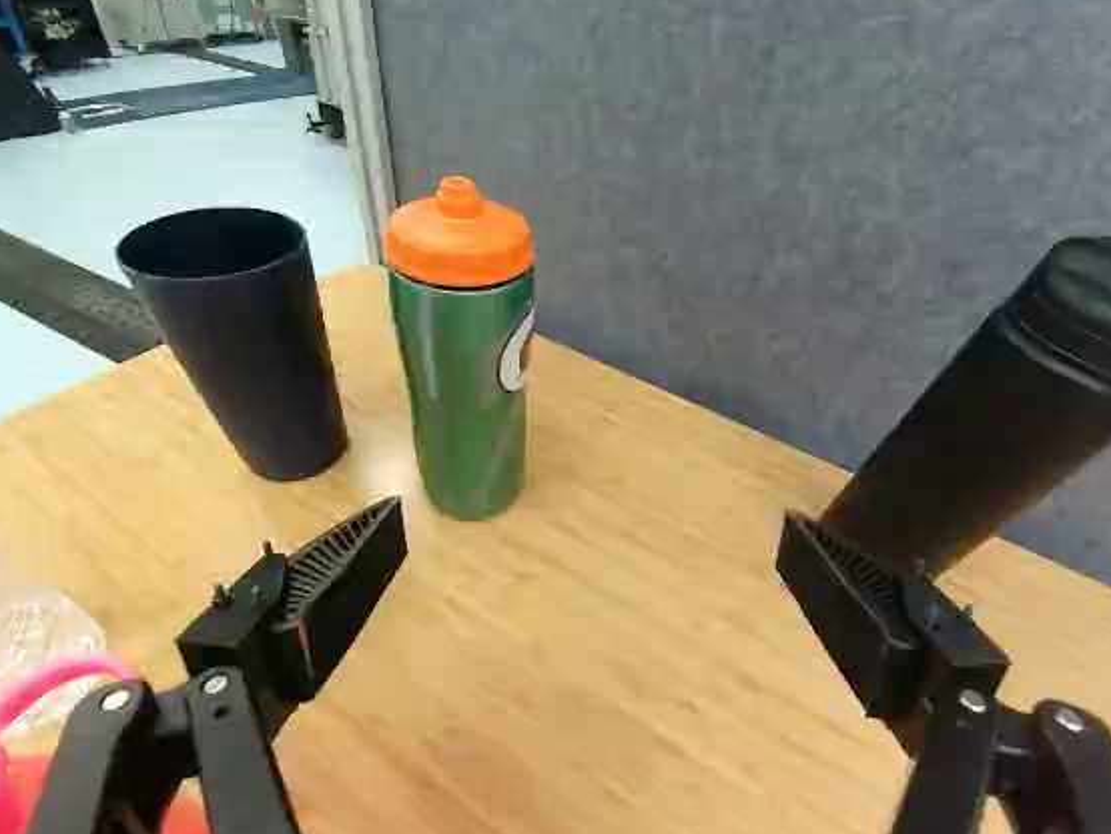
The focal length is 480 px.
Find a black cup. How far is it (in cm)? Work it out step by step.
Position in the image: (249, 343)
Endpoints: (187, 376), (318, 295)
Apparent size = sqrt((318 - 187)^2 + (376 - 295)^2) = 154 px
True size: about 8.7 cm
Distance from the camera = focal length * true size / apparent size = 480 * 8.7 / 154 = 27.1 cm
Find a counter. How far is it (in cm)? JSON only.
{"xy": [620, 674], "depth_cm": 28.4}
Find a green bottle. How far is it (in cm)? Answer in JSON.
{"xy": [464, 393], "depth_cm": 26.3}
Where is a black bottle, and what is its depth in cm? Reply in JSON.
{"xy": [1005, 426], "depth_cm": 21.9}
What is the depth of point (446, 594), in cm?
30.6
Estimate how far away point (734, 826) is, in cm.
23.7
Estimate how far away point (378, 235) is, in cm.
58.0
